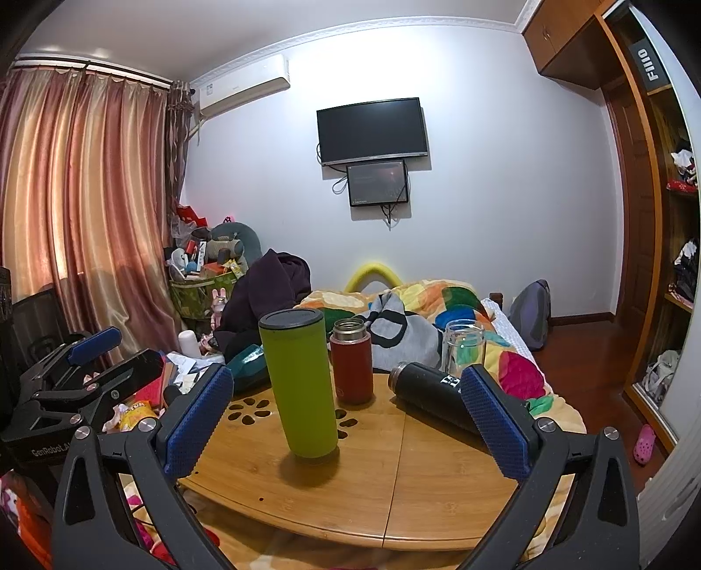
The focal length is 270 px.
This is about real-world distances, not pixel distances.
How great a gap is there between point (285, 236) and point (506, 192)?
168.9cm

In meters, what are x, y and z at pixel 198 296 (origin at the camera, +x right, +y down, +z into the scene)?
(-1.075, 0.035, 1.792)

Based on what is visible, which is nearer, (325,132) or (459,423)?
(459,423)

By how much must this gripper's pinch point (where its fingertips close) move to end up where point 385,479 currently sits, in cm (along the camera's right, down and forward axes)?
(4.5, 17.1, 11.6)

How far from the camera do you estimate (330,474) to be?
0.849 ft

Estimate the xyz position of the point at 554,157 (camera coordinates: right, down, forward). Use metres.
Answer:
(1.572, -1.000, 1.380)

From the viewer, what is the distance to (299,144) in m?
1.809

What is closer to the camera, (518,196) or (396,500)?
(396,500)

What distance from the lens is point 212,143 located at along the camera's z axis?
1.949 m

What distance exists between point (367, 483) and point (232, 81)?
8.439ft

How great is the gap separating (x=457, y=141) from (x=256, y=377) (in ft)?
6.162

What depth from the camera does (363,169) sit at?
1710mm

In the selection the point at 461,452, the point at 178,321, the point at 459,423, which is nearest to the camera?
the point at 461,452

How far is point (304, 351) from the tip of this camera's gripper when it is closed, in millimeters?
123

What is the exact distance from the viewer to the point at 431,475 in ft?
0.790

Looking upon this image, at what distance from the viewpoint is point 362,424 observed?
0.351 meters

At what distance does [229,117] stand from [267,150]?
1.859 feet

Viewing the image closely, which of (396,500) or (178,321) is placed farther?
(178,321)

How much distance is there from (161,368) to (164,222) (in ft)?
7.571

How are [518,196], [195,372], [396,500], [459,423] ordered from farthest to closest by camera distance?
[518,196], [195,372], [459,423], [396,500]

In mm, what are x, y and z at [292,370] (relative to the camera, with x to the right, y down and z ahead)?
(-49, 75, 245)

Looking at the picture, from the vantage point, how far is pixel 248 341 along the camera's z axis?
3.046 ft

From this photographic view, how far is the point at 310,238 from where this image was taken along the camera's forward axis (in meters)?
2.007

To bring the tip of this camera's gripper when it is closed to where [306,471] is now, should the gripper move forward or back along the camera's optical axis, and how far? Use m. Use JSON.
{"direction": "forward", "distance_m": 0.135}

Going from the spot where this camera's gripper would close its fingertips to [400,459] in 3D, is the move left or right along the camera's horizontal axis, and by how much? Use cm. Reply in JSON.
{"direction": "right", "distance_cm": 6.6}

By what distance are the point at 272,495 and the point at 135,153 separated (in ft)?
7.426

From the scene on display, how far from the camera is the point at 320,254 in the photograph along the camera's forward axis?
2.026 m
